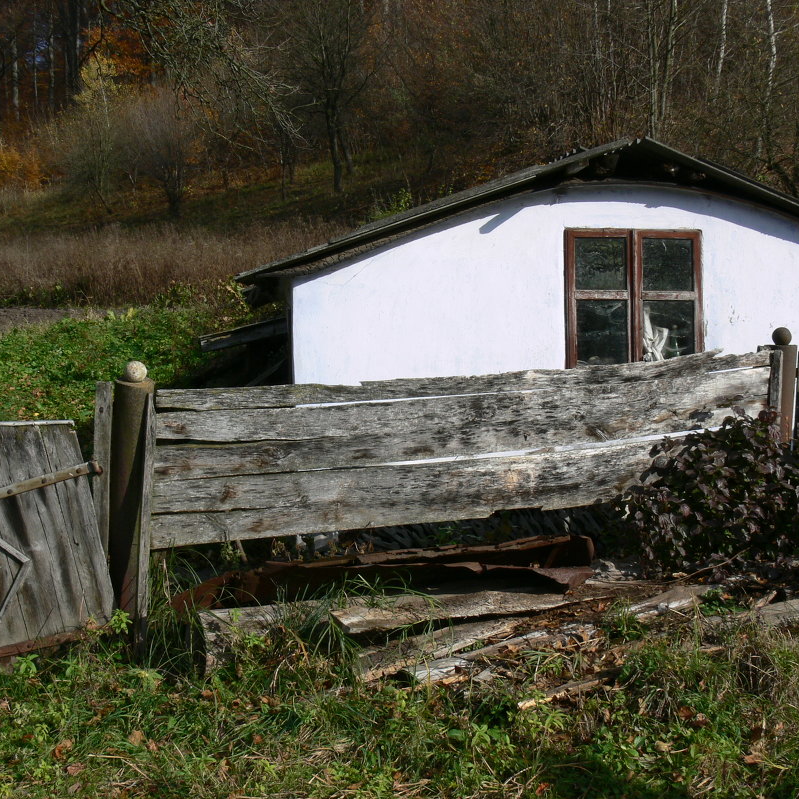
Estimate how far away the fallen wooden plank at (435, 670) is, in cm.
435.5
